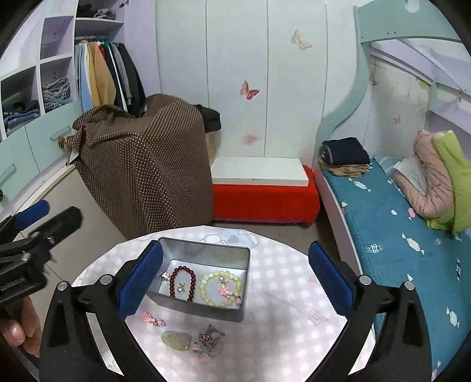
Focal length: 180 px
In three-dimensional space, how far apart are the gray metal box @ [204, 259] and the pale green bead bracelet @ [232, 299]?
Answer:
80 millimeters.
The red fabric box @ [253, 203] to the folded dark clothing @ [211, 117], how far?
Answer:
587 millimeters.
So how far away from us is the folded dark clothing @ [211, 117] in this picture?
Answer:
1020 millimeters.
